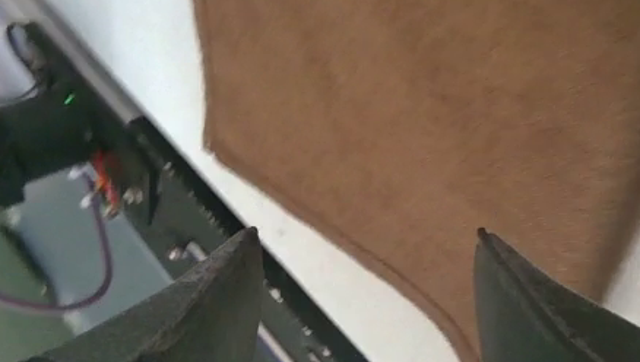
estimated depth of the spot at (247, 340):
13.2 centimeters.
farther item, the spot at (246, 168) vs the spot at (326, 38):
The spot at (246, 168).
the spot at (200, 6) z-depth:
32.4 centimeters.
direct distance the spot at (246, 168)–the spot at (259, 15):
9.8 centimeters.
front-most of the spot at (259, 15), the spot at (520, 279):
The spot at (520, 279).
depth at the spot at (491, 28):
19.2 centimeters.
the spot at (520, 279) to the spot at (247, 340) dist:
5.8 centimeters.
